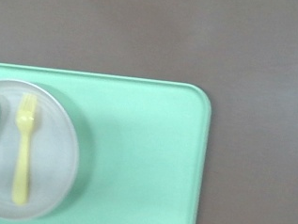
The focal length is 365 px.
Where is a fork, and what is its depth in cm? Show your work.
Position in the image: (24, 150)
Opposite edges: (17, 205), (28, 93)
Apparent size = √((28 - 17)² + (205 - 93)²) = 113 px
Physical size ≈ 16.2 cm
Distance = focal length × physical size / apparent size = 365 × 16.2 / 113 = 52.3 cm
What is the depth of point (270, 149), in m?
0.475
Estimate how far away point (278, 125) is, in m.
0.470
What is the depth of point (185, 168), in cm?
49.2
